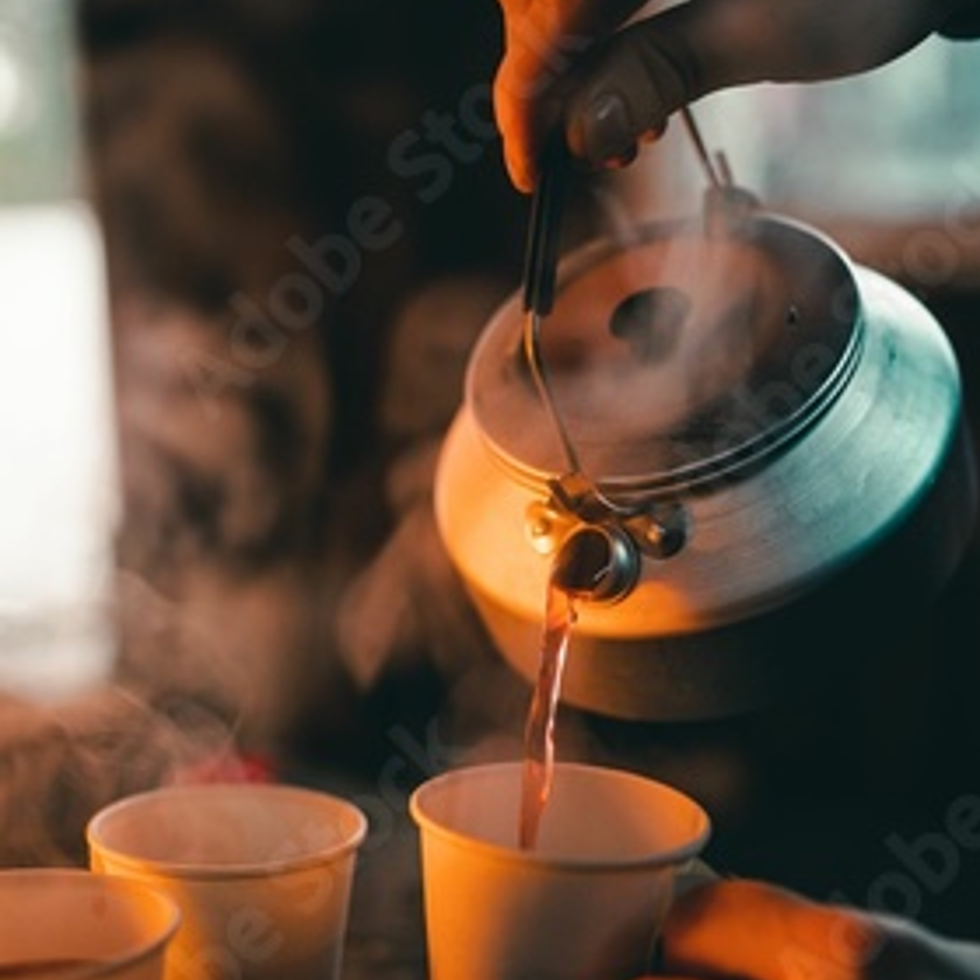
What's the straight distance from the cup rim at pixel (561,859) over to the white paper cup at pixel (540,943)? In mm, please. Just the number.
25
Give me the depth of the cup rim at pixel (561,859). In mm, please. Just the number.
611
how far the metal kettle at pixel (701,460) from the kettle lid at pixel (673,355)
In mm, please. Just the number.
44
I want to know how far the spot at pixel (565,617) is from the camera. In mm, please. Just the number.
661
Under 490 mm from the camera, the white paper cup at pixel (540,943)? Return a boolean.
False
I'd like to know the distance between the spot at pixel (404,915) and the spot at pixel (565,635). In mm, please. Just the number.
186
How far does the metal kettle lie from the point of view of this shot? In mm, please. Just the number.
639
